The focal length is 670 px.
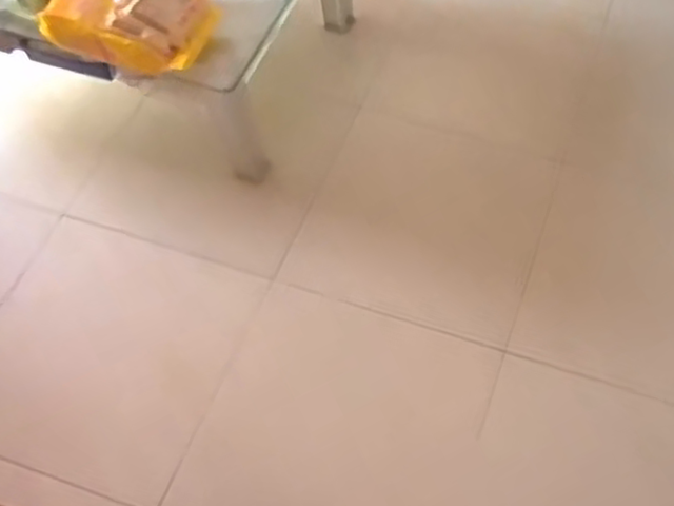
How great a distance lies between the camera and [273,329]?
1620 mm

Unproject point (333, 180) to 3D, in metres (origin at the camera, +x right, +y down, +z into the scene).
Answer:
(-0.004, -0.188, 1.795)

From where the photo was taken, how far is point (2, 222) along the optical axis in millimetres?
1804

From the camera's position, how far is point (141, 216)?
5.960ft

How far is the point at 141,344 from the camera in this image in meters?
1.633

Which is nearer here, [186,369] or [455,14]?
[186,369]

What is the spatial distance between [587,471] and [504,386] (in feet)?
0.812

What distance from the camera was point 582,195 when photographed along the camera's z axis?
5.727ft

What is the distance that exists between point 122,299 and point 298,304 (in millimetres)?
424

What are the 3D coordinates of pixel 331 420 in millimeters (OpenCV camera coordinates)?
(-10, 367, 1464)

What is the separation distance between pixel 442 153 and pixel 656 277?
2.162ft

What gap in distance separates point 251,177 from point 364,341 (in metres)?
0.561

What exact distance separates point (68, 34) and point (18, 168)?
2.291ft

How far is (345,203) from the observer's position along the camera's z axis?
176.6 cm

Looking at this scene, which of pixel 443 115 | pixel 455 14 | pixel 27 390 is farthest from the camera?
pixel 455 14

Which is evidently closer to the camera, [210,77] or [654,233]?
[210,77]

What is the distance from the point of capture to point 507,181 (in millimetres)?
1791

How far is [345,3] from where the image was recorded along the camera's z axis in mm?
1985

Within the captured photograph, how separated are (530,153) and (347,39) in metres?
0.646

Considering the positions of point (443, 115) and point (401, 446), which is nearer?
point (401, 446)

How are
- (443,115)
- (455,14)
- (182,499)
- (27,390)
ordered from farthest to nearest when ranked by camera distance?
(455,14) → (443,115) → (27,390) → (182,499)

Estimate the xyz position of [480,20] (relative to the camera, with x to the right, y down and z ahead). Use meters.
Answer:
(0.443, -0.707, 2.054)

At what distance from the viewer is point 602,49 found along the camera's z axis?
1.935 m
